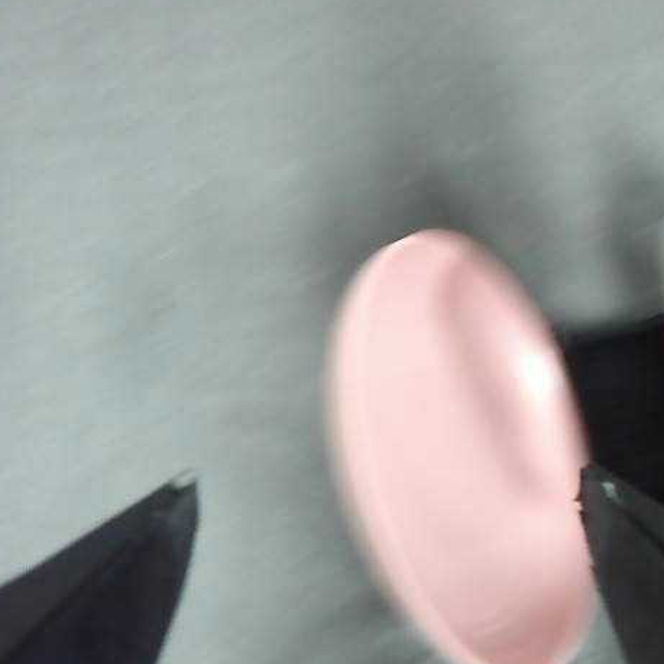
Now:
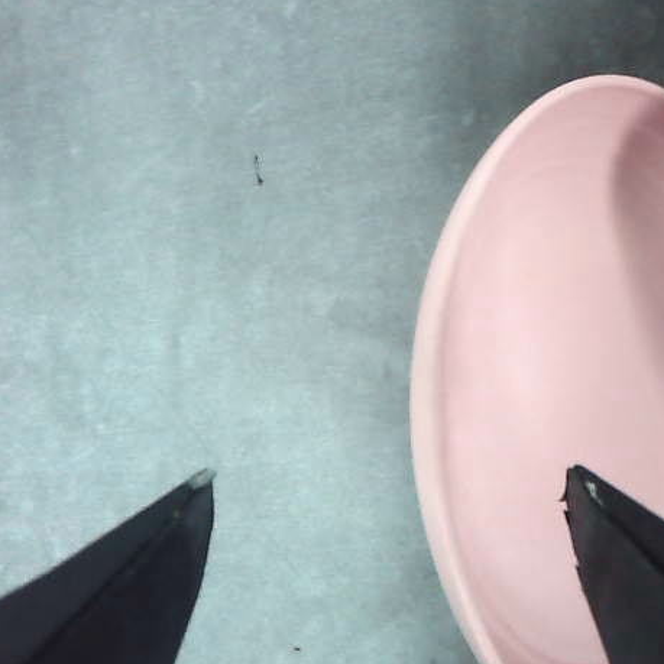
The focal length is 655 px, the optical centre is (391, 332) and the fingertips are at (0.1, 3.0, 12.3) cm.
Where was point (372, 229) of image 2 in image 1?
[264, 344]
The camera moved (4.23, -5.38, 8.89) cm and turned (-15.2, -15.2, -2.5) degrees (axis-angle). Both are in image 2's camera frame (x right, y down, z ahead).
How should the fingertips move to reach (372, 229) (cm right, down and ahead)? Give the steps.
In image 1: (264, 344)
Lens distortion: small
Corrected for the turn = (264, 344) rotated by (15.2, 15.2, 2.5) degrees = (443, 165)
Parallax in x = 443 − 372 = 71 px
Pixels from centre = 443 − 391 = 52 px
Depth = (focal length × move right − pixels from centre × move ahead) / parallax = (655 × 4.23 − 52 × 8.89) / 71 = (2770.65 − 462.28) / 71 = 2308.37 / 71 = 32.5 cm
Right of the camera = (x − centre x) × depth / focal length = (372 − 391) × 32.5 / 655 = -0.9 cm
Down from the camera = (y − centre y) × depth / focal length = (229 − 332) × 32.5 / 655 = -5.1 cm
From the fingertips = (right, down, depth) − fingertips = (-0.9, -5.1, 32.5) − (0.1, 3.0, 12.3) = (-1.0, -8.1, 20.2) cm
Between the fingers? no
